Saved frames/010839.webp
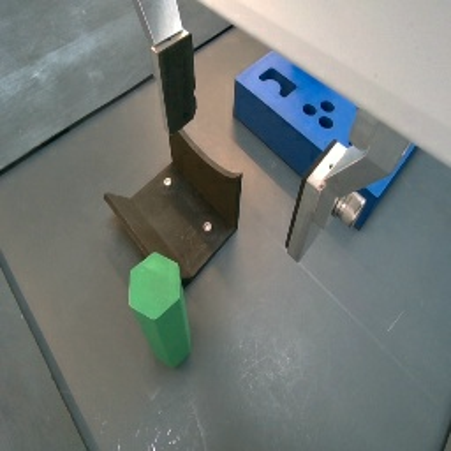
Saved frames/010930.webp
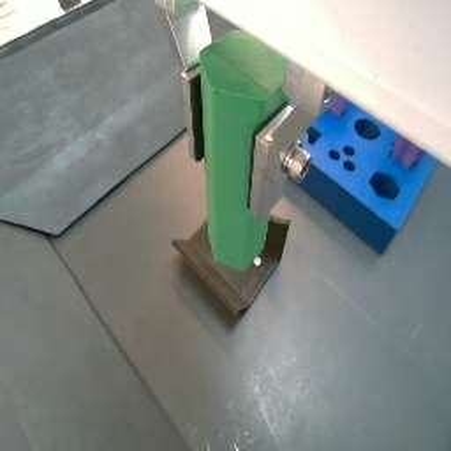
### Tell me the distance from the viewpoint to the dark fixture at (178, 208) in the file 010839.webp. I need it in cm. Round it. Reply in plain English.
The distance from the camera to the dark fixture at (178, 208) in the file 010839.webp comes out to 35 centimeters.

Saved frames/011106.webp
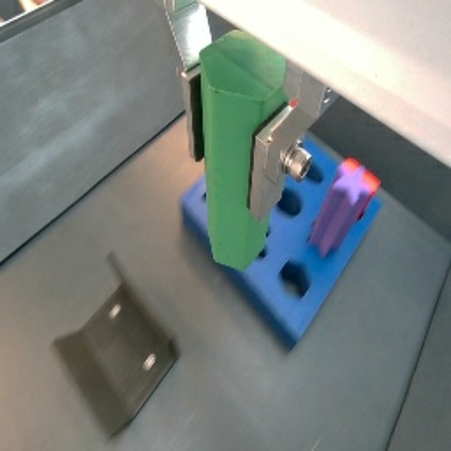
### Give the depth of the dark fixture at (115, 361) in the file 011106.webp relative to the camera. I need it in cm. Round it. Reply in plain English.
The dark fixture at (115, 361) in the file 011106.webp is at a depth of 37 centimeters.

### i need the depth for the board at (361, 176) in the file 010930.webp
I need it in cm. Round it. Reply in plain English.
The camera is separated from the board at (361, 176) in the file 010930.webp by 42 centimeters.

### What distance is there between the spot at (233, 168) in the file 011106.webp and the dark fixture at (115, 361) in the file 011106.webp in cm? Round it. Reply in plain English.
The spot at (233, 168) in the file 011106.webp and the dark fixture at (115, 361) in the file 011106.webp are 32 centimeters apart.

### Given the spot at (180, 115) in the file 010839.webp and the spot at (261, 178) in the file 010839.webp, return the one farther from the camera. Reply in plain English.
Of the pair the spot at (180, 115) in the file 010839.webp and the spot at (261, 178) in the file 010839.webp, the one farther out is the spot at (261, 178) in the file 010839.webp.

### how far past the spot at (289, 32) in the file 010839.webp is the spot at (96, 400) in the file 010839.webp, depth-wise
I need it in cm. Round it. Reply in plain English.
The distance from the camera to the spot at (96, 400) in the file 010839.webp exceeds that to the spot at (289, 32) in the file 010839.webp by 18 centimeters.

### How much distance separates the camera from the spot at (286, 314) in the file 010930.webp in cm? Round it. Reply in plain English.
The spot at (286, 314) in the file 010930.webp sits 37 centimeters from the camera.

